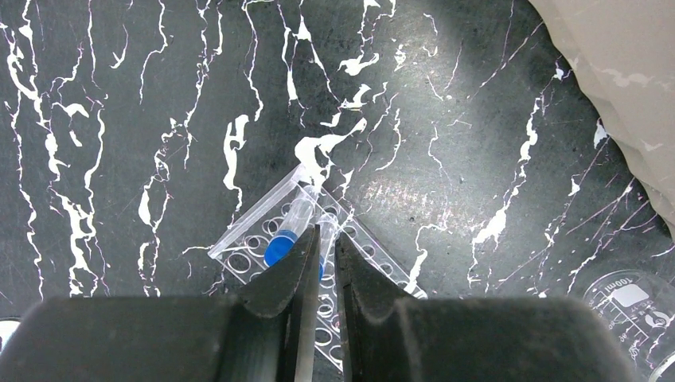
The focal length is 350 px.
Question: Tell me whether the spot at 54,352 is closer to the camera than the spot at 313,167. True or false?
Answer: true

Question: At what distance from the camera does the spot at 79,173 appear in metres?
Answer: roughly 0.242 m

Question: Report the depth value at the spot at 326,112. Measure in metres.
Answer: roughly 0.209 m

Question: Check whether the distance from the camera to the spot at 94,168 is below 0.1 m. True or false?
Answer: false

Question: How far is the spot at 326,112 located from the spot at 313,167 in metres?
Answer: roughly 0.036 m

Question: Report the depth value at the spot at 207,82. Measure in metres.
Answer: roughly 0.209 m

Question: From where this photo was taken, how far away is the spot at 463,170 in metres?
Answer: roughly 0.214 m

